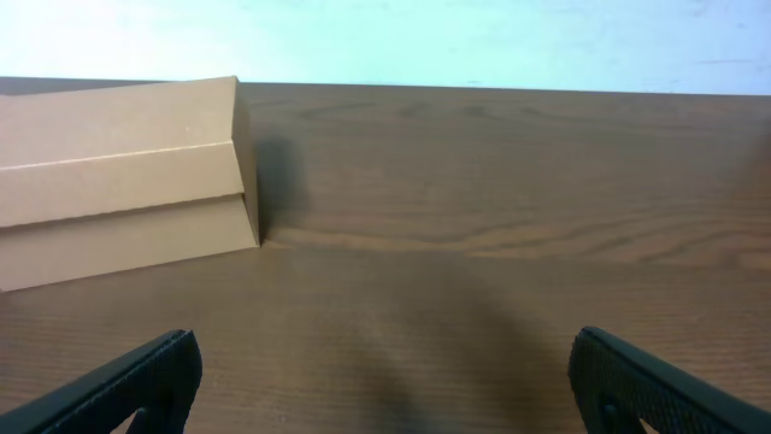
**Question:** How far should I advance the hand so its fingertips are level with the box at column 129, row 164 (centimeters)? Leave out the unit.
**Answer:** 17.1

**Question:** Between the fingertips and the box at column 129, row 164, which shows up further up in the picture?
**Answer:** the box at column 129, row 164

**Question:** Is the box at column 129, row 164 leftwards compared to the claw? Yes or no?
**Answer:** yes

